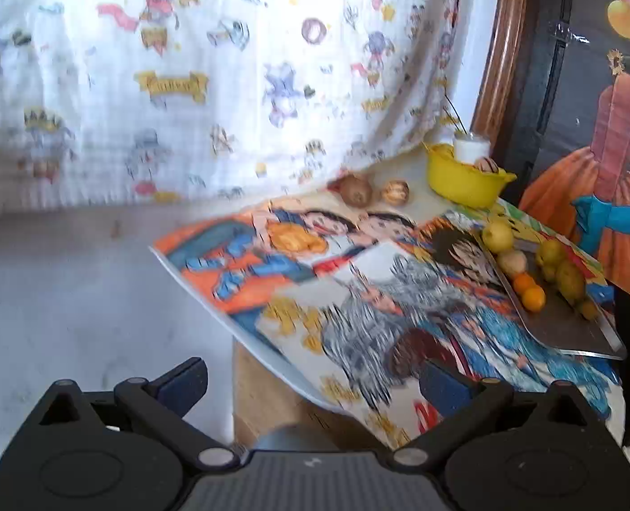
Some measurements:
Camera-wise, the bowl near 465,184 or pixel 153,307, which is closer?
Answer: pixel 153,307
Determine whether pixel 386,7 is positioned at a distance of less than 30 in from the camera. Reply YES or NO.
Answer: YES.
What margin of depth does the tray near 575,334 have over pixel 97,115 in inches?
Answer: 4.4
